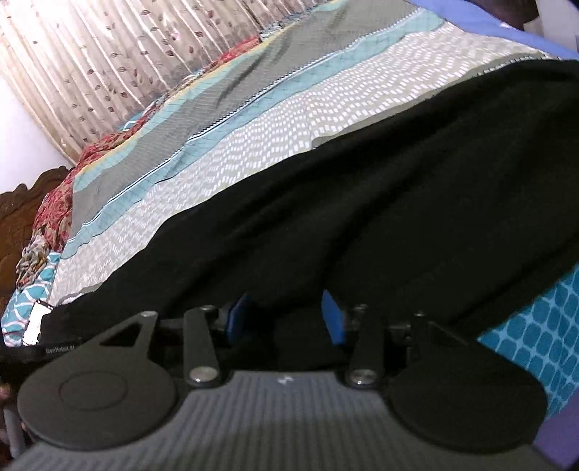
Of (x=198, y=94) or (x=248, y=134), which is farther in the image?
(x=198, y=94)

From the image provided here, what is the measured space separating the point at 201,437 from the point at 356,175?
178 millimetres

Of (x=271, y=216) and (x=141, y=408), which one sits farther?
(x=271, y=216)

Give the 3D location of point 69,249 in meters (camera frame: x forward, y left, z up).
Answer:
(0.784, 0.828, -0.054)

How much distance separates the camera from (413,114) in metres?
0.17

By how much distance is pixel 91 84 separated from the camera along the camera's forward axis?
3.365 feet

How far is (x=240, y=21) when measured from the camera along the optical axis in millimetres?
989

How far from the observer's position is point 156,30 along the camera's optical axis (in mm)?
927

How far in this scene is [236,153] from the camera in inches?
19.63

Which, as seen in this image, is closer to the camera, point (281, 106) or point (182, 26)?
point (281, 106)

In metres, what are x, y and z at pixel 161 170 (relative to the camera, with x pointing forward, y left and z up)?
(0.660, 0.337, 0.176)

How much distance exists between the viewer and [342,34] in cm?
50.1

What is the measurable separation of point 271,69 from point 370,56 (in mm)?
247

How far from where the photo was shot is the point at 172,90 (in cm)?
106.9

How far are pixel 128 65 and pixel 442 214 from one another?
60.07 inches

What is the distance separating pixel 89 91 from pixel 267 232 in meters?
1.60

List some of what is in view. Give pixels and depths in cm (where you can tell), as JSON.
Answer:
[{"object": "carved wooden headboard", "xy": [21, 217]}, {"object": "pants", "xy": [398, 180], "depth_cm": 15.6}, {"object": "curtain", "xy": [108, 54], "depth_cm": 93.9}]

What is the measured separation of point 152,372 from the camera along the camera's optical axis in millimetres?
53
